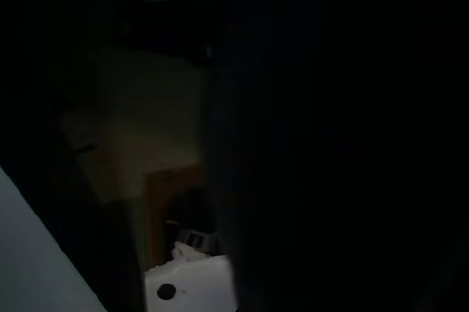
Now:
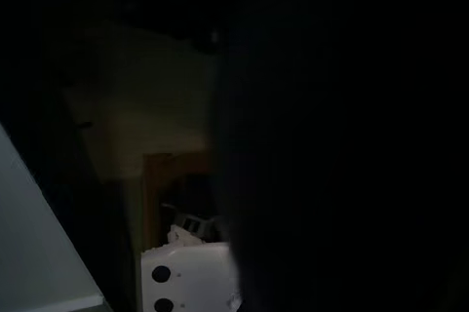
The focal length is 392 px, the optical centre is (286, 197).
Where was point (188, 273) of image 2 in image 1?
[193, 289]
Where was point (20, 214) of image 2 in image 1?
[22, 242]
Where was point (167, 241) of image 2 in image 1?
[171, 258]
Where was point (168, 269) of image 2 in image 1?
[173, 286]
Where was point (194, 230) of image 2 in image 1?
[198, 245]
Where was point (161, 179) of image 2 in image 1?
[162, 197]
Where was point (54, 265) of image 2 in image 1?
[59, 291]
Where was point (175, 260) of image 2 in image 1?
[180, 277]
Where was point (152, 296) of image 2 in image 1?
out of view
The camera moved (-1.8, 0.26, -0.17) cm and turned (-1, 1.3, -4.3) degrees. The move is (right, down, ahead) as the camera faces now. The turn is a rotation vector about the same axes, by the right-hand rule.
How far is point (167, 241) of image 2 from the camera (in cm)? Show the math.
In image 1: (171, 258)
Lens distortion: small
Without the rotation = (171, 258) rotated by (1, -1.3, 4.3) degrees = (158, 242)
Shift in x = 158 - 167 = -9 px, too small to triangulate
Estimated depth: about 82.1 cm
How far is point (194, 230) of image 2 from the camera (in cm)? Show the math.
In image 1: (198, 245)
Lens distortion: small
Without the rotation = (198, 245) rotated by (1, -1.3, 4.3) degrees = (186, 231)
Shift in x = 186 - 194 = -8 px, too small to triangulate
Estimated depth: about 84.9 cm
